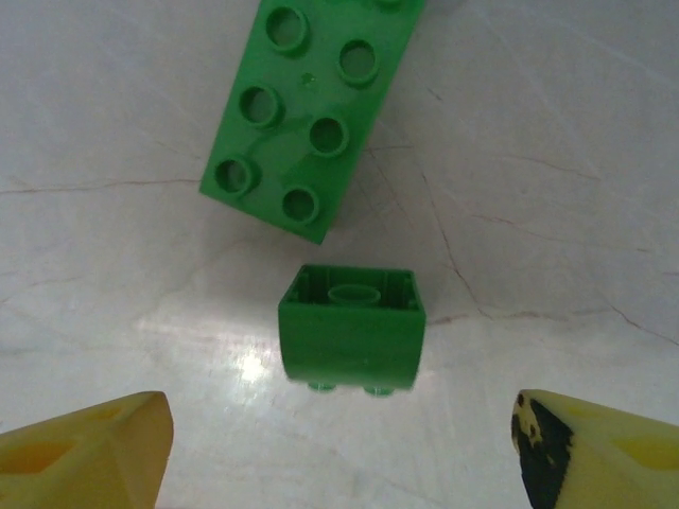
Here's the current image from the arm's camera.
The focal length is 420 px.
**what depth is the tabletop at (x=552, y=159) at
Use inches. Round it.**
4 inches

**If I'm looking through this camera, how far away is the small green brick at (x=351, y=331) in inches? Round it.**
4 inches

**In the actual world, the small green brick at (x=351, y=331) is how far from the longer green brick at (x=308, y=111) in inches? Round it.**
2 inches

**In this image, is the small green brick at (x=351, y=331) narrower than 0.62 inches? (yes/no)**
no

